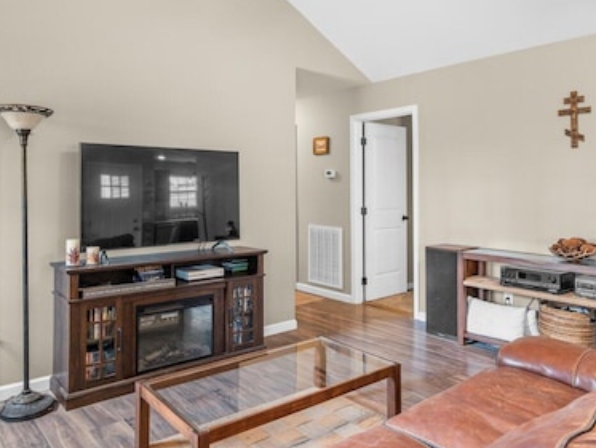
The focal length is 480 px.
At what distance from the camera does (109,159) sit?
3207 millimetres

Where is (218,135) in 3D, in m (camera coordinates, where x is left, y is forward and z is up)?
(0.66, 3.92, 0.74)

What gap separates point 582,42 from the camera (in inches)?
143

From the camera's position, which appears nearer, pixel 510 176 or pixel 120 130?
pixel 120 130

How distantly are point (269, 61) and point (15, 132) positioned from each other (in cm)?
218

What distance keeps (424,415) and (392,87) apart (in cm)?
377

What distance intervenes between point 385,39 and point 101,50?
98.1 inches

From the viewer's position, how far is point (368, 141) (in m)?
5.30

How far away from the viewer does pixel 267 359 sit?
265cm

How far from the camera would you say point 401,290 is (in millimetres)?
5847

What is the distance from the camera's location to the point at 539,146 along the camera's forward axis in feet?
12.9

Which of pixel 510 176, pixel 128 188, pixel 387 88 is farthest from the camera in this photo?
pixel 387 88

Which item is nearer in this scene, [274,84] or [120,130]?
[120,130]

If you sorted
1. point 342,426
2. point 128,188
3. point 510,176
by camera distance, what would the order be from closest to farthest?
point 342,426
point 128,188
point 510,176

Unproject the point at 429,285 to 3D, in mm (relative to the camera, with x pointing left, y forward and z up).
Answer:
(-1158, 4325, -539)

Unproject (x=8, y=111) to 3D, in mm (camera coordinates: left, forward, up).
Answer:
(1623, 2623, 634)

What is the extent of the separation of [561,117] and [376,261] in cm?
241

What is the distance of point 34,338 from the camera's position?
10.1ft

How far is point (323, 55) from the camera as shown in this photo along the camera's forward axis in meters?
4.58

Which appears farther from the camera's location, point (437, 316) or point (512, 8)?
point (437, 316)

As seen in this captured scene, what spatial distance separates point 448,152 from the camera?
4529 mm

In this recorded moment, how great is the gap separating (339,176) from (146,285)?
9.43ft

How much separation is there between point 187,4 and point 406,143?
3140mm
